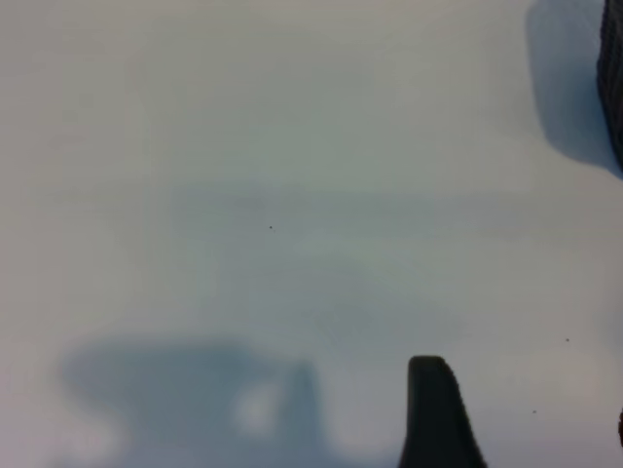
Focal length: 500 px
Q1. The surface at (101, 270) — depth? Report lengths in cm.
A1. 33.5 cm

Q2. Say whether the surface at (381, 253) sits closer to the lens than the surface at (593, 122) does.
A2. yep

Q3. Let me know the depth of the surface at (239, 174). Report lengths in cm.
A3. 38.0 cm

